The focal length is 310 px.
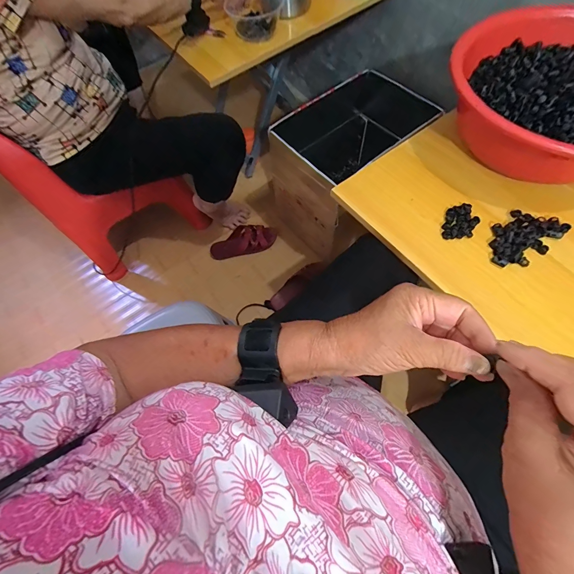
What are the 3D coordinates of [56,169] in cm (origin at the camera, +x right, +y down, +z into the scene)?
(-54.5, -27.7, 72.8)

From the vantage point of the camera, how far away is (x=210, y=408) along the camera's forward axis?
202mm

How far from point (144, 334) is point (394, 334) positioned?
223 millimetres

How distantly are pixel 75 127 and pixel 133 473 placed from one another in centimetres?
81.0

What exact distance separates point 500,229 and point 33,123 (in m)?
0.89

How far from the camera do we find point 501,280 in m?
0.44

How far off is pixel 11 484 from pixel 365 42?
51.08 inches

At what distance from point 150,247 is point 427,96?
1.03 metres

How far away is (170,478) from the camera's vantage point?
163mm

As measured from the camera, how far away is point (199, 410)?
20.0cm

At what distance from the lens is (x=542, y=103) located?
0.52m

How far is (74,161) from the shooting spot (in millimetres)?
719

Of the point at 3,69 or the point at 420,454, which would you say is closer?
the point at 420,454

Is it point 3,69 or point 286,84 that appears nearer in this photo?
point 3,69

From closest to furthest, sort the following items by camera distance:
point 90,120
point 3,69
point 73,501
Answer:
point 73,501 → point 3,69 → point 90,120

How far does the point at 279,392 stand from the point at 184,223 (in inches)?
37.46

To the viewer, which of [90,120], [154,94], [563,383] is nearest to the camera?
[563,383]

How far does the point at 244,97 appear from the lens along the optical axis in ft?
4.55

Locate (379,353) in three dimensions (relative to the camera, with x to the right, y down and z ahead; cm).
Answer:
(7.1, 5.1, 23.6)

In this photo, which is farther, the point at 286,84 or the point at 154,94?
the point at 154,94

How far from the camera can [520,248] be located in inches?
17.78

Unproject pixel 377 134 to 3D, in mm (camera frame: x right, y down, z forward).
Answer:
(321, -539, 1089)

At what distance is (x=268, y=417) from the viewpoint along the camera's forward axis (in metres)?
0.22
